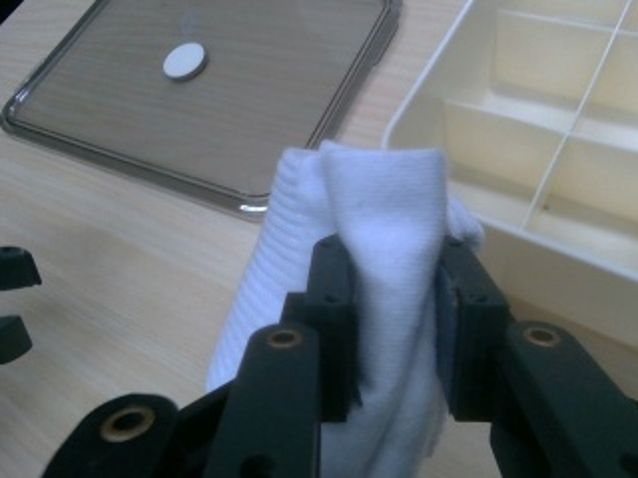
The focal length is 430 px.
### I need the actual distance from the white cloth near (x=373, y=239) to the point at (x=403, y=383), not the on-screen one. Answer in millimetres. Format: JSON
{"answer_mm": 30}

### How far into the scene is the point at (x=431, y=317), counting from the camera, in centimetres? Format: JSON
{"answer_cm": 8.8}

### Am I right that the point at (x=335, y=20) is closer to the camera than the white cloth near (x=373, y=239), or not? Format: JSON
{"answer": false}

